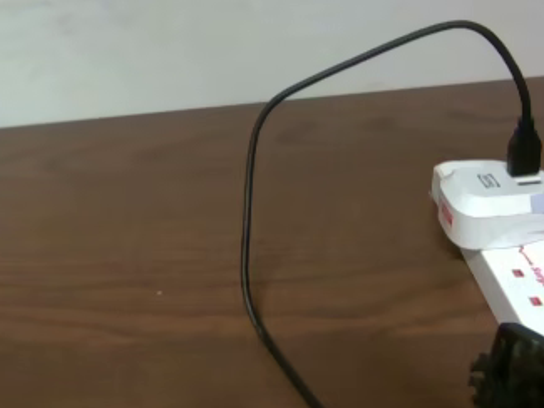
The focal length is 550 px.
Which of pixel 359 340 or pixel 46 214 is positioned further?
pixel 46 214

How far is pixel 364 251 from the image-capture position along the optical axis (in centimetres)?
38.0

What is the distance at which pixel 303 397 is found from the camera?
285 millimetres

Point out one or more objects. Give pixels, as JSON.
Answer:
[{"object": "cable", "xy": [248, 221]}]

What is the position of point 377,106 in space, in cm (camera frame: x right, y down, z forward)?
(10.5, -10.0, 57.0)

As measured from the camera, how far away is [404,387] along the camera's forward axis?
28.9 centimetres

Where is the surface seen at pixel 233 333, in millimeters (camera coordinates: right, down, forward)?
(-24, 77, 326)

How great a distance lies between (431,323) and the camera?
0.323 metres

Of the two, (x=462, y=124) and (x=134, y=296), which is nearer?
(x=134, y=296)

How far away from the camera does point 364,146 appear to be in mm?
501

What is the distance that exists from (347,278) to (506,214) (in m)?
0.099

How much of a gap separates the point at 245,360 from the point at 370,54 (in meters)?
0.378

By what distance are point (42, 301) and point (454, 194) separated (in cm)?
27.6

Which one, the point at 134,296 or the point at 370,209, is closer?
the point at 134,296

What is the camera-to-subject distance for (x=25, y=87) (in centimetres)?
59.4

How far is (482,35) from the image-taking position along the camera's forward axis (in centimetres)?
59.1

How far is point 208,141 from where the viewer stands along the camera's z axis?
54.3cm

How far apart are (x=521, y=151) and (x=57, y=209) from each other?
0.355 metres
